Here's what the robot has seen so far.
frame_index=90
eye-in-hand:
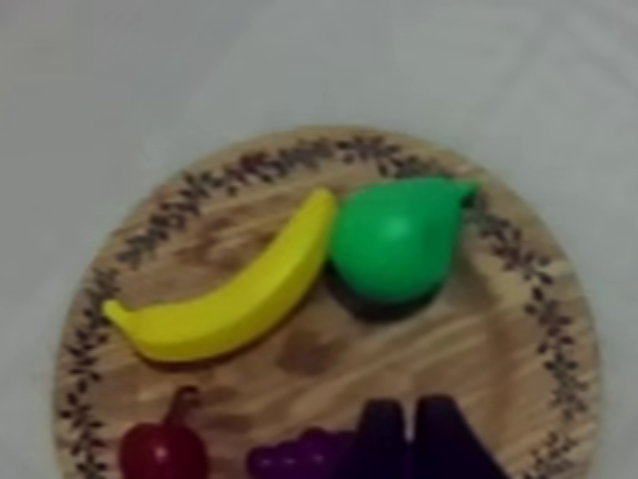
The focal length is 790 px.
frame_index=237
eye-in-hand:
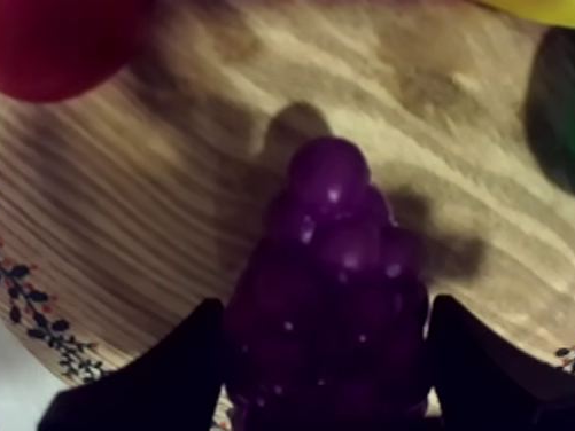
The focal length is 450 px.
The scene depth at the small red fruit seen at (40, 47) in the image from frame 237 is eight centimetres.
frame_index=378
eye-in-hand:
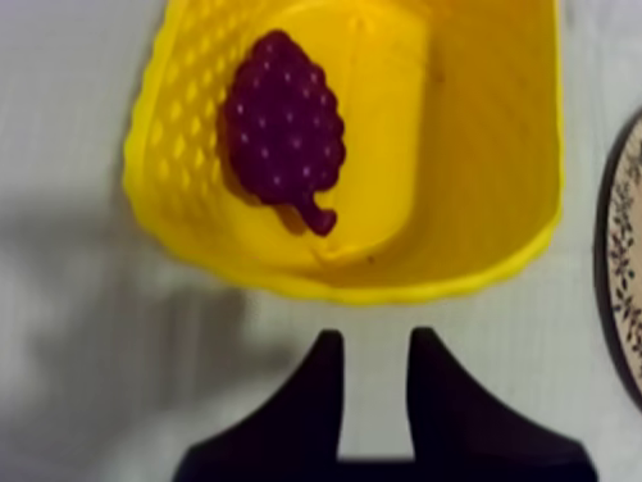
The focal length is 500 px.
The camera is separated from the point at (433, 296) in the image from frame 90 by forty-six centimetres.
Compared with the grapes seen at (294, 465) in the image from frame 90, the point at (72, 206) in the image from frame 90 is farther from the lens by fourteen centimetres.
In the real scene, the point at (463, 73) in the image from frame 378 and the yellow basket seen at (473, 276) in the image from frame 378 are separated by eighteen centimetres, point to point.
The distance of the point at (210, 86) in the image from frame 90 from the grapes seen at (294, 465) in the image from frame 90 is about twenty-eight centimetres.
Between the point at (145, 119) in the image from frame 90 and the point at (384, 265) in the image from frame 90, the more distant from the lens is the point at (145, 119) in the image from frame 90.
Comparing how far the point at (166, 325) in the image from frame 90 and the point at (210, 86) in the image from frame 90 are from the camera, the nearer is the point at (166, 325) in the image from frame 90.
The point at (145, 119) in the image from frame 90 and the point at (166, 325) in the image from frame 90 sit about seventeen centimetres from each other.
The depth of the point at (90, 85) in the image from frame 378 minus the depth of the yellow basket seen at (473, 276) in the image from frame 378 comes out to twelve centimetres.
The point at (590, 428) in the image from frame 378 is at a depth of thirty centimetres.
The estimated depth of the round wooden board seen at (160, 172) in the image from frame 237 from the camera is thirteen centimetres.
